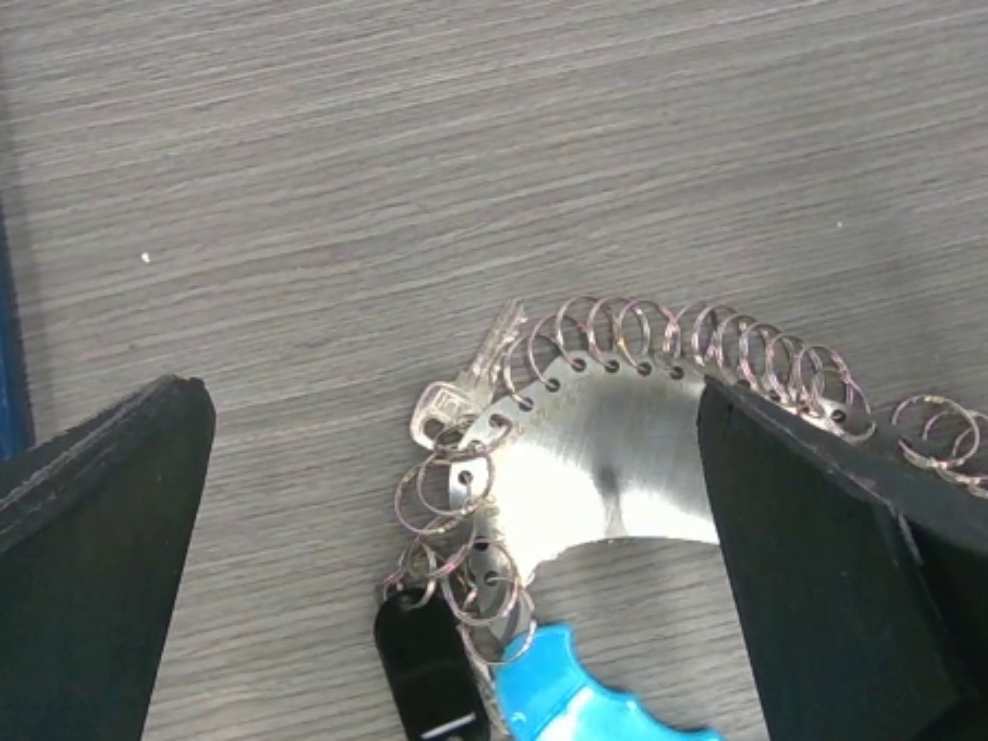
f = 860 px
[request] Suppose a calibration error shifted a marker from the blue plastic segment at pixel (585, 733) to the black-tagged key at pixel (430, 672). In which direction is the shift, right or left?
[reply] left
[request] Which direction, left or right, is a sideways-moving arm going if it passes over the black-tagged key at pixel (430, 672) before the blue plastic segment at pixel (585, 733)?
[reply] right
